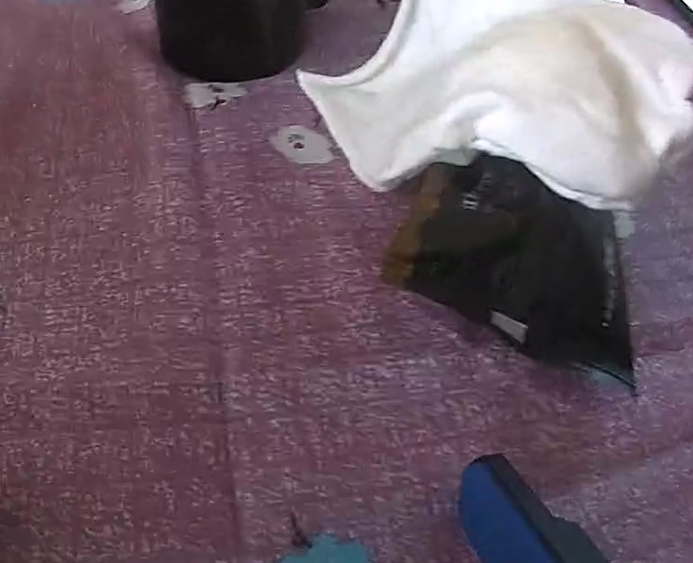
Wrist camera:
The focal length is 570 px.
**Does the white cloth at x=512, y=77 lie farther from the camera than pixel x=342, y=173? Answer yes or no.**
no

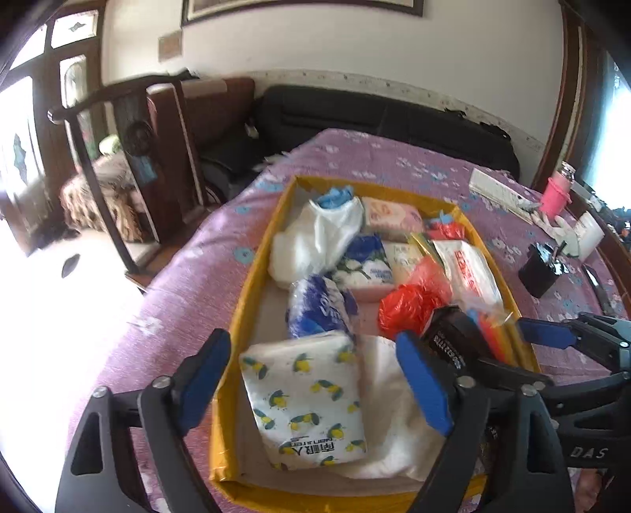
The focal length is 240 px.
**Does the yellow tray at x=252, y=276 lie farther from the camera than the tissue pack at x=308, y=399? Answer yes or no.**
yes

